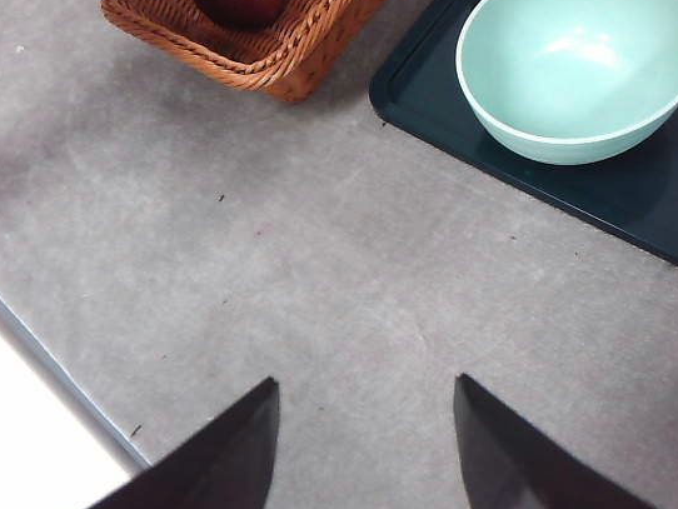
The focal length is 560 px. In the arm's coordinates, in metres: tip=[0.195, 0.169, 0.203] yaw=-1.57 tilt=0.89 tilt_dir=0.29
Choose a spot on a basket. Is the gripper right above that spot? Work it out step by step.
Basket: pixel (282, 48)
Going straight down, the gripper lands at: (483, 480)
Offset right in the picture ≈ -0.089 m
Offset up in the picture ≈ 0.237 m
Picture right, in the arm's axes = (cos(yaw), sin(yaw)) = (cos(-1.57), sin(-1.57)) = (0.001, -1.000)
Picture up, in the arm's axes = (-sin(yaw), cos(yaw)) = (1.000, 0.001)
Move = offset right × picture right + offset up × picture up = -0.089 × (0.001, -1.000) + 0.237 × (1.000, 0.001) = (0.237, 0.089) m
New position = tip + move = (0.195, 0.169) + (0.237, 0.089) = (0.432, 0.258) m
Length of the move = √(0.237² + 0.089²) = 0.253 m
Lined up (within 0.02 m)? 0.253 ≥ 0.02, so no
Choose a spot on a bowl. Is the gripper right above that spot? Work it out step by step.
Bowl: pixel (583, 55)
Going straight down, the gripper lands at: (483, 480)
Offset right in the picture ≈ 0.082 m
Offset up in the picture ≈ 0.237 m
Picture right, in the arm's axes = (cos(yaw), sin(yaw)) = (cos(-1.57), sin(-1.57)) = (0.001, -1.000)
Picture up, in the arm's axes = (-sin(yaw), cos(yaw)) = (1.000, 0.001)
Move = offset right × picture right + offset up × picture up = 0.082 × (0.001, -1.000) + 0.237 × (1.000, 0.001) = (0.237, -0.082) m
New position = tip + move = (0.195, 0.169) + (0.237, -0.082) = (0.432, 0.087) m
Length of the move = √(0.237² + (-0.082)²) = 0.251 m
Lined up (within 0.02 m)? 0.251 ≥ 0.02, so no
